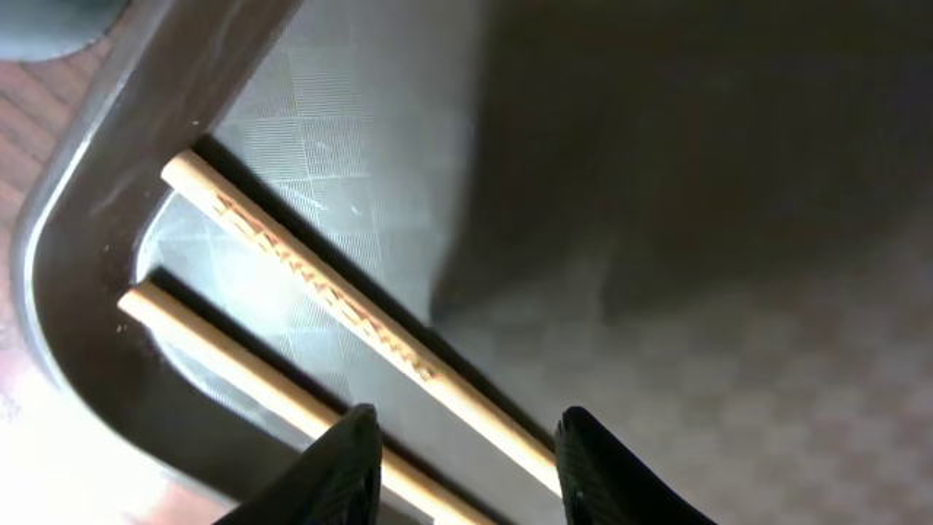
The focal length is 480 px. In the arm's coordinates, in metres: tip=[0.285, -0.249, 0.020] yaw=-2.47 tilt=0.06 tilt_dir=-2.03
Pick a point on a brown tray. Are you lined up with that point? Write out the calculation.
Brown tray: at (700, 219)
Where the gripper would land: (460, 349)
Offset right in the image ≈ 0.054 m
Offset up in the image ≈ 0.036 m
Image right, in the arm's axes = (cos(yaw), sin(yaw)) = (cos(-2.47), sin(-2.47)) = (-0.783, -0.622)
Image up, in the arm's axes = (-sin(yaw), cos(yaw)) = (0.622, -0.783)
Move = offset right * image right + offset up * image up = 0.054 * (-0.783, -0.622) + 0.036 * (0.622, -0.783) = (-0.020, -0.062) m
Target = tip + move = (0.285, -0.249) + (-0.020, -0.062) = (0.265, -0.311) m
Distance to move = sqrt((-0.020)^2 + (-0.062)^2) = 0.065 m
Lined up (within 0.02 m)? 0.065 >= 0.02, so no
